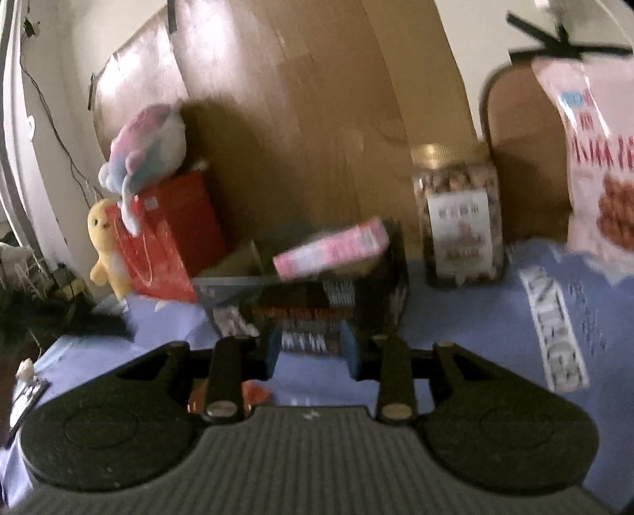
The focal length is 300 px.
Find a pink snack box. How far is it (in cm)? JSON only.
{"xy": [333, 248], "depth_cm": 24.2}
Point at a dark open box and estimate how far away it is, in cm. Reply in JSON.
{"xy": [317, 301], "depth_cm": 22.9}
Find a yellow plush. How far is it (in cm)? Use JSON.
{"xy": [105, 246], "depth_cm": 49.9}
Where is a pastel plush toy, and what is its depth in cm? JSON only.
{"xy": [147, 147], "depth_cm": 36.1}
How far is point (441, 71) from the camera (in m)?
0.278
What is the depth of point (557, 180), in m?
0.254
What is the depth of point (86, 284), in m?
0.639
